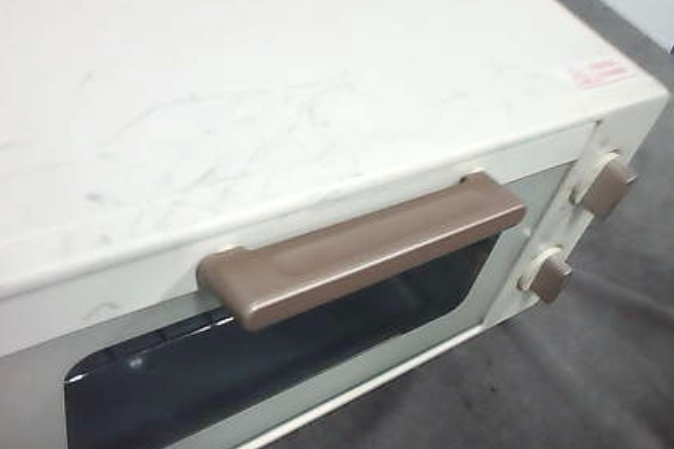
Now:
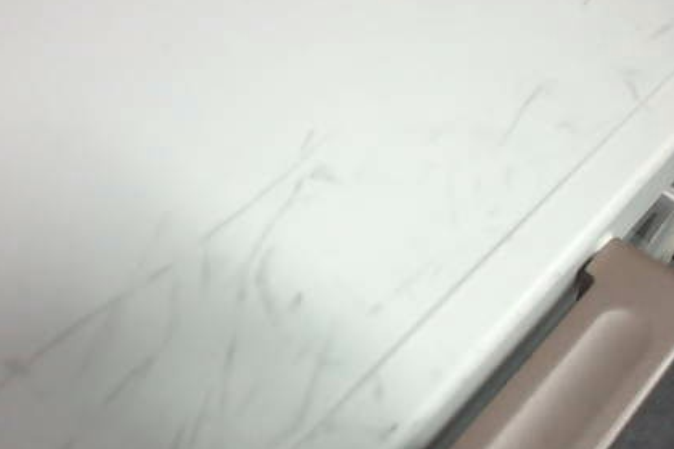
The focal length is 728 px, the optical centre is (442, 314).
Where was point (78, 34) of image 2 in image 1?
out of view
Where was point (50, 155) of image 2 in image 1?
[224, 35]
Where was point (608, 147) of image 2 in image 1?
[489, 123]
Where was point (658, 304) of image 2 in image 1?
[495, 197]
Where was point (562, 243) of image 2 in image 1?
[455, 147]
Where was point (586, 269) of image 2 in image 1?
[467, 177]
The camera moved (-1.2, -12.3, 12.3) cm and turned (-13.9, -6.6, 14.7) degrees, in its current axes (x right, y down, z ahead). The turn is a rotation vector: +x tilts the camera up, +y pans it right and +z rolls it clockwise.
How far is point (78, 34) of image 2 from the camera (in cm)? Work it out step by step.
In image 1: out of view, so can't triangulate
Depth by eye ≈ 15.7 cm
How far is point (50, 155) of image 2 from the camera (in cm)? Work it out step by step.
In image 1: (224, 35)
Lens distortion: small
With the camera's turn undone = (224, 35) rotated by (13.9, 6.6, -14.7) degrees = (199, -113)
Shift in y = -113 - 155 = -268 px
Pixels from centre = -113 - 314 = -427 px
Depth = (focal length · move down - pixels from centre · move ahead) / shift = (728 · (-12.3) - (-427) · 12.3) / (-268) = (-8954.4 - (-5252.1)) / (-268) = -3702.3 / (-268) = 13.8 cm
